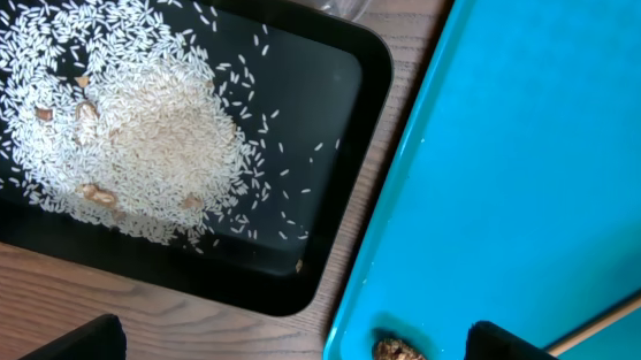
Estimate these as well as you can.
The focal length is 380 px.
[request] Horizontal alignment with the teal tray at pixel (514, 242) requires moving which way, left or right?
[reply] The answer is right.
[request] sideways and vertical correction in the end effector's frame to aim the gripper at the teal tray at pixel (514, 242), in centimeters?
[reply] It's 16.2 cm to the right and 7.5 cm down in the gripper's frame.
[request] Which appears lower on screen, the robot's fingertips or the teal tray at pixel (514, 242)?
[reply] In the image, the robot's fingertips appear lower than the teal tray at pixel (514, 242).
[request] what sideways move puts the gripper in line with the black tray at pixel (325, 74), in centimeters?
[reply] Around 1.9 cm to the right.
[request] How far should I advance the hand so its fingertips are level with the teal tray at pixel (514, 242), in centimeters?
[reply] 16.4 cm along the approach axis.
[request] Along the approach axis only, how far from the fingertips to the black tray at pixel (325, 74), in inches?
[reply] Looks like 7.1 in.
